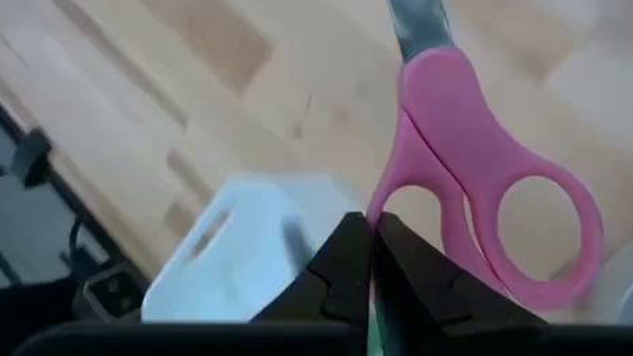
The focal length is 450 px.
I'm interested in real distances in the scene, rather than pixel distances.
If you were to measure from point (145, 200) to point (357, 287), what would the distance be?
0.353 meters

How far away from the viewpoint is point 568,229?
0.251 m

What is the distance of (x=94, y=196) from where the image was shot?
0.412 meters

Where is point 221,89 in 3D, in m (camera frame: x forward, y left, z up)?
(0.335, 0.071, 0.067)

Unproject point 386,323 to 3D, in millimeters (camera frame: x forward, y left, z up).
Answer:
(85, -13, -27)

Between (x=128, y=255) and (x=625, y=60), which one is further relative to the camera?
(x=128, y=255)

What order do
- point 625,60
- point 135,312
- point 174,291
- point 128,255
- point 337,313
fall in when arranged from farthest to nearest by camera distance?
point 128,255 > point 135,312 > point 174,291 > point 625,60 > point 337,313

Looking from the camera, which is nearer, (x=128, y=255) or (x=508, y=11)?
(x=508, y=11)

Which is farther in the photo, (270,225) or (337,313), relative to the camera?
(270,225)

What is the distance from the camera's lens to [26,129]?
0.438 meters

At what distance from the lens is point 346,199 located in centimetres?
30.5

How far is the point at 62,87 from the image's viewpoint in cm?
40.7

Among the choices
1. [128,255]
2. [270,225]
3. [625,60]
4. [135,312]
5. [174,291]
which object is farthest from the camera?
[128,255]

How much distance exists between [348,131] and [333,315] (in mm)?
243

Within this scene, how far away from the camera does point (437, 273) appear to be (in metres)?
0.073

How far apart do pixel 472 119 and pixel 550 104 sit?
0.575 ft

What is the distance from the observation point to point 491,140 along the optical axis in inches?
3.98

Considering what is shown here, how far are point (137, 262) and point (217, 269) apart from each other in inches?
4.45

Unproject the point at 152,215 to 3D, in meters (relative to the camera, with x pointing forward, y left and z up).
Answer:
(0.386, 0.140, -0.032)

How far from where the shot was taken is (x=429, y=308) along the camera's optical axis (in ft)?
0.205

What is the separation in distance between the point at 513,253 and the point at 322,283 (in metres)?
0.231

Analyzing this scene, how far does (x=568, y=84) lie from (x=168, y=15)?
28.4 centimetres

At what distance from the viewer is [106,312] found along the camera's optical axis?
35.8 centimetres
